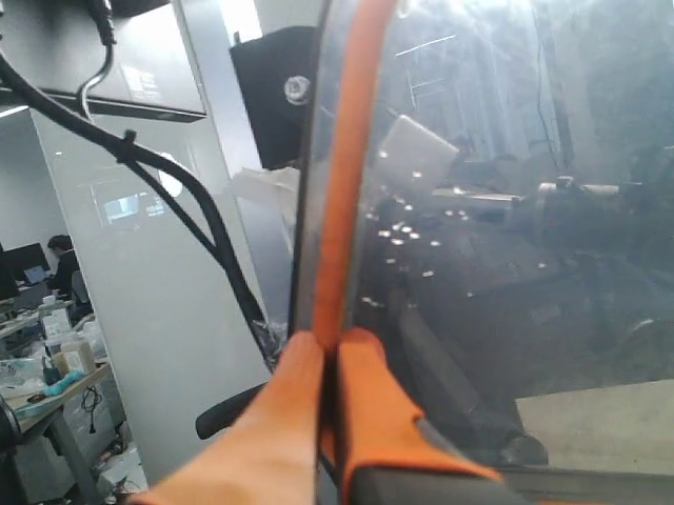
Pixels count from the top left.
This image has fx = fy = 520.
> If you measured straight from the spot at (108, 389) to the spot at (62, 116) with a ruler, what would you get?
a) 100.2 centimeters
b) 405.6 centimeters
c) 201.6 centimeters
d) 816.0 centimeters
c) 201.6 centimeters
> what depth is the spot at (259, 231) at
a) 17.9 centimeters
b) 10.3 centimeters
a) 17.9 centimeters
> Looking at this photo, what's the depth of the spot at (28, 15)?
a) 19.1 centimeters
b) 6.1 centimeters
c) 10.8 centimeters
a) 19.1 centimeters
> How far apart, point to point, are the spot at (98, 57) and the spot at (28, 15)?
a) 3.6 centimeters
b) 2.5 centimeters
a) 3.6 centimeters
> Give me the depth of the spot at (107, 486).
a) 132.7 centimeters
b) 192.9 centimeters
b) 192.9 centimeters
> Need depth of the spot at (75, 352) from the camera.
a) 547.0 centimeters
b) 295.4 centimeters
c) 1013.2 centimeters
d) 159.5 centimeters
d) 159.5 centimeters
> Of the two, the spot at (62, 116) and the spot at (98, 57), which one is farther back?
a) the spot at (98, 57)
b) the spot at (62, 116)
a) the spot at (98, 57)
